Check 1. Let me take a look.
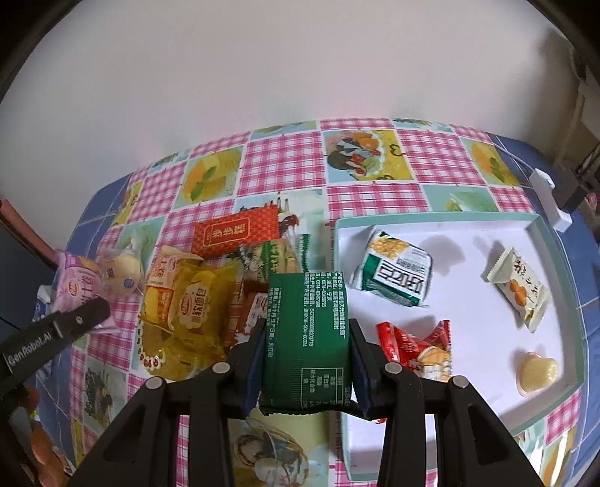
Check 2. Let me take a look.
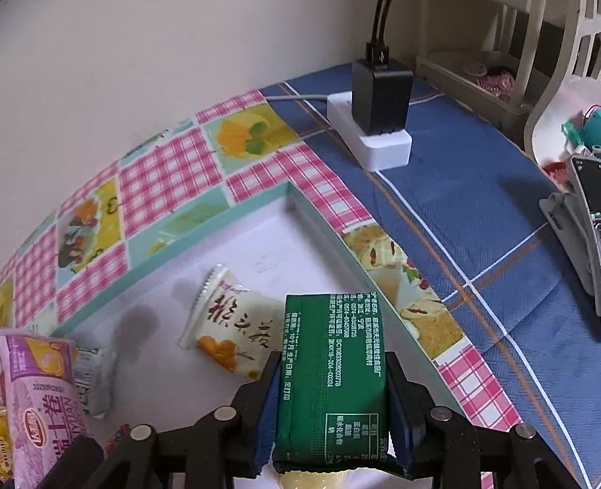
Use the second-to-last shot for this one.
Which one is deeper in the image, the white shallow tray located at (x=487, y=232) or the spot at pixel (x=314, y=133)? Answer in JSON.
{"value": "spot at pixel (x=314, y=133)"}
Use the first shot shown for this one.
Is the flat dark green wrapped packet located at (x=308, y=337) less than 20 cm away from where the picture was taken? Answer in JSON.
{"value": true}
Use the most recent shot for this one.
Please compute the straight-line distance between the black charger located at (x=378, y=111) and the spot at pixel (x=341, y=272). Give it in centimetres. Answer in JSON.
{"value_cm": 14.1}
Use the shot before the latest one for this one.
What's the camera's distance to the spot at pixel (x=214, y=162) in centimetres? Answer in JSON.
{"value_cm": 34.6}
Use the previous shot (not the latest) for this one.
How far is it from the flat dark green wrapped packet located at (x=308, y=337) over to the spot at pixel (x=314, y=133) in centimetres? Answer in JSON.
{"value_cm": 33.4}
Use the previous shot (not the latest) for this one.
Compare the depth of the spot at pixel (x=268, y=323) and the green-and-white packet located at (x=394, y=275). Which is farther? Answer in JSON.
{"value": "green-and-white packet located at (x=394, y=275)"}
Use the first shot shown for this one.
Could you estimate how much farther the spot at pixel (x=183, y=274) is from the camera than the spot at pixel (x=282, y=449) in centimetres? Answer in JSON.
{"value_cm": 6.6}
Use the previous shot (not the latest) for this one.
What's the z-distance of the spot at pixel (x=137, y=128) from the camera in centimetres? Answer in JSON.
{"value_cm": 33.6}
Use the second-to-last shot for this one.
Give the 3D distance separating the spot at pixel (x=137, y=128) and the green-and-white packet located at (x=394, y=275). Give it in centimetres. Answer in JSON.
{"value_cm": 55.0}
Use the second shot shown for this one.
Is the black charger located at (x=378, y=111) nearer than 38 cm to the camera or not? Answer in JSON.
{"value": true}
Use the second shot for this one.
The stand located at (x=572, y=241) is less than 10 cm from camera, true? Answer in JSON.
{"value": false}
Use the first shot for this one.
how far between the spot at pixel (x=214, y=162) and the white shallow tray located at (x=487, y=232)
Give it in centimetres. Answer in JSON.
{"value_cm": 42.0}
